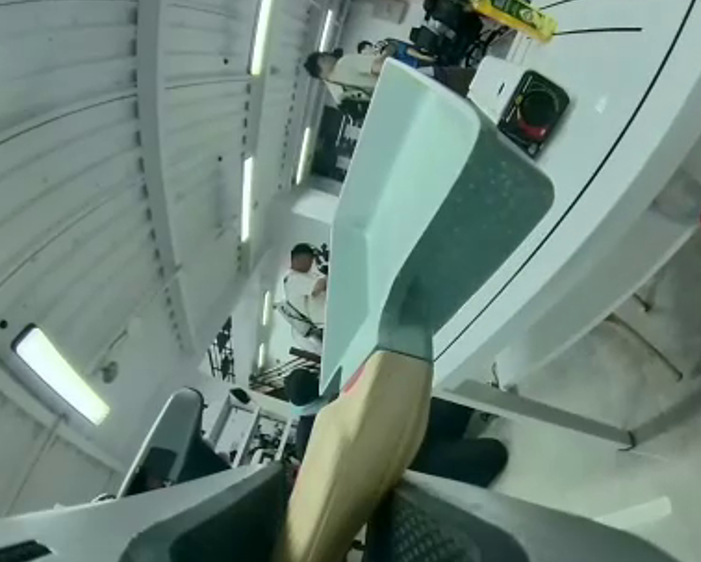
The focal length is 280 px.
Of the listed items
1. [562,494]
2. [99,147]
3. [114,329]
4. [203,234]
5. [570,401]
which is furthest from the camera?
[203,234]

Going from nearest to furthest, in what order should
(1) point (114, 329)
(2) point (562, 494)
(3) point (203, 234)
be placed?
(2) point (562, 494)
(1) point (114, 329)
(3) point (203, 234)

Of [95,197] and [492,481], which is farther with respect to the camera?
[95,197]

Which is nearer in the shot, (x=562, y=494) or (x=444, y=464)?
(x=562, y=494)

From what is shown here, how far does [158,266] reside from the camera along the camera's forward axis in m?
2.872

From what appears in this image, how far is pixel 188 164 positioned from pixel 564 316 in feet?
11.901

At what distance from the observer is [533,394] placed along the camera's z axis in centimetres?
122.3

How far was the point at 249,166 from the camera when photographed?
3542mm

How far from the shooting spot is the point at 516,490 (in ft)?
3.233

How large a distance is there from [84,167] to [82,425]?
2433mm

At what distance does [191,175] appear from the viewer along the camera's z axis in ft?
10.038

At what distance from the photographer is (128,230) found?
2.249m

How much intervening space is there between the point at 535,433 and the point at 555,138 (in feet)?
4.255

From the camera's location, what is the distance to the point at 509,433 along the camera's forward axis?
4.048 feet

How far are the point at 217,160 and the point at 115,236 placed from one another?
191.9cm

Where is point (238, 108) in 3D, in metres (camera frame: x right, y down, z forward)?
(-1.517, -2.493, 3.583)

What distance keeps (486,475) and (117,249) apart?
3.307 m

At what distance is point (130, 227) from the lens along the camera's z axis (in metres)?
2.263

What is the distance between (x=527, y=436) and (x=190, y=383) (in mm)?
4304

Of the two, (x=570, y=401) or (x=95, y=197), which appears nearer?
(x=570, y=401)

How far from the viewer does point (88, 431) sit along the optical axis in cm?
192.9

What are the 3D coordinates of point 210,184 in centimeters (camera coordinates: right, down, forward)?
(-187.1, -137.0, 354.6)

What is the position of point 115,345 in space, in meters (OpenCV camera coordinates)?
(-2.123, 0.518, 2.002)
